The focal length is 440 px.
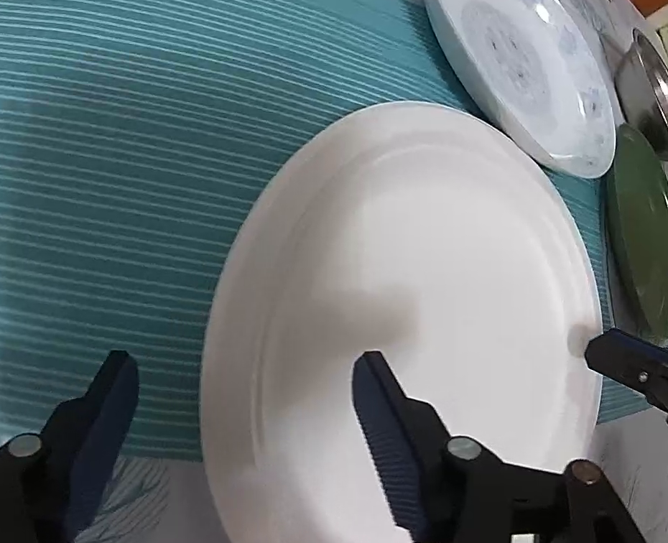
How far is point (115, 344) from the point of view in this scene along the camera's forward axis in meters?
0.124

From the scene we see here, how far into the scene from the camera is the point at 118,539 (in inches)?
4.48

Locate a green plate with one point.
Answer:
(647, 230)

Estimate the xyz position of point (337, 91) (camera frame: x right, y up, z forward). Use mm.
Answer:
(4, 76, 177)

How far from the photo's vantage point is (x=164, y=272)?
134 millimetres

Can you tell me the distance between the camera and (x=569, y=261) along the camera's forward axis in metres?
0.221

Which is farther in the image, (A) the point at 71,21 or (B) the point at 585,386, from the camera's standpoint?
(B) the point at 585,386

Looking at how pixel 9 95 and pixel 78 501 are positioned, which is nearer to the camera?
pixel 78 501

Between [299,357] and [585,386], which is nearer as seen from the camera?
[299,357]

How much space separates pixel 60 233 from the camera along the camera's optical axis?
11.9cm

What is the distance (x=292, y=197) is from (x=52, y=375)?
9.4 cm

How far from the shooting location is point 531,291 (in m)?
0.220

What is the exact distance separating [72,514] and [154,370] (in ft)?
0.233

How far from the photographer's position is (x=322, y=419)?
0.152 metres

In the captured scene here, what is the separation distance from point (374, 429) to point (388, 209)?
0.301 ft

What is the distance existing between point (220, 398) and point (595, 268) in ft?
0.840

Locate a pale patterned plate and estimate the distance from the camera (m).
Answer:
(518, 50), 0.257 m

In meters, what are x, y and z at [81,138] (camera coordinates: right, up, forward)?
(-0.083, 0.045, 0.125)

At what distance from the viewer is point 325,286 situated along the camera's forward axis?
0.505 feet

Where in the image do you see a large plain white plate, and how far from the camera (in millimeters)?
(410, 337), 174 millimeters
